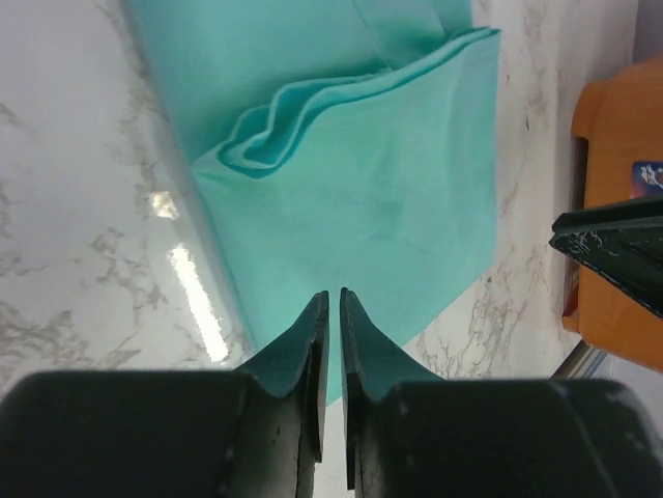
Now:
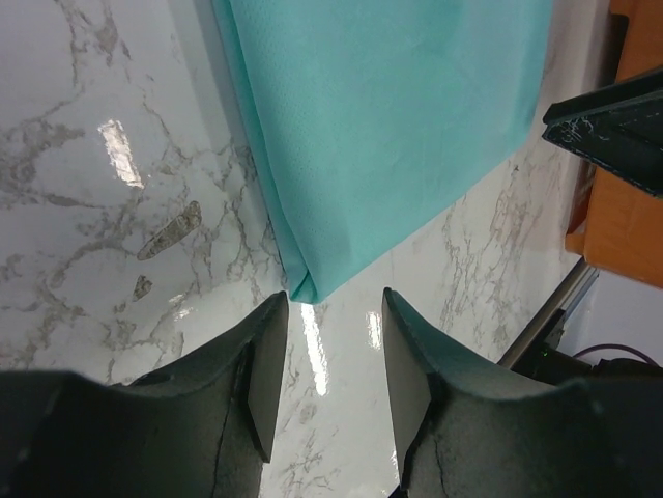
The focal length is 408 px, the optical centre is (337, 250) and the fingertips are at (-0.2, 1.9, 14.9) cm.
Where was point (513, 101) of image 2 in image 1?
[466, 246]
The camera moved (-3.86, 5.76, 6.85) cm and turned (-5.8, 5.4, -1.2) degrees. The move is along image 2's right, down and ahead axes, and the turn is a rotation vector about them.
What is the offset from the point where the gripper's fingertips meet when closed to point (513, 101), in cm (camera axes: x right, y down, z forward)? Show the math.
Same point in image 1: (466, 246)
Lens distortion: small
Without the rotation = (466, 246) rotated by (5.8, -5.4, 1.2) degrees = (426, 207)
Shift in y = 207 - 101 = 106 px
Pixels from centre = 207 - 250 = -43 px
Depth = (focal length × move down - pixels from centre × move ahead) / shift = (408 × 5.76 - (-43) × 6.85) / 106 = (2350.08 - (-294.55)) / 106 = 2644.63 / 106 = 24.9 cm
Right of the camera ≈ 10.9 cm
Down from the camera ≈ -9.2 cm
Offset = (right, down, depth) - fingertips = (10.9, -9.2, 24.9) - (-0.2, 1.9, 14.9) = (11.1, -11.1, 10.0) cm
Between the fingers? no
